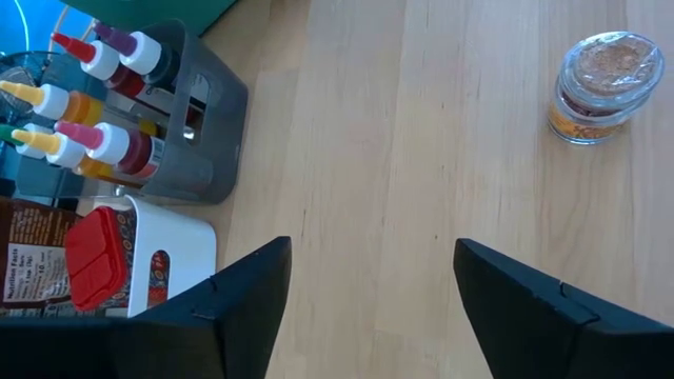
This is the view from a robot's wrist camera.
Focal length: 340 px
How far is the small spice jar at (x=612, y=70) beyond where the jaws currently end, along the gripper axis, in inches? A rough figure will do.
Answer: 3 in
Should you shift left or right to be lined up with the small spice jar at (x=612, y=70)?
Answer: Right
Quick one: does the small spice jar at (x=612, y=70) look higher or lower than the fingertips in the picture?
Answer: Higher
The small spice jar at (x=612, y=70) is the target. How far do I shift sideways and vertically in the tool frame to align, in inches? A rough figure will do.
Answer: 5 in to the right, then 2 in up
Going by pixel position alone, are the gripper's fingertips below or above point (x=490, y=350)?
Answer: Above
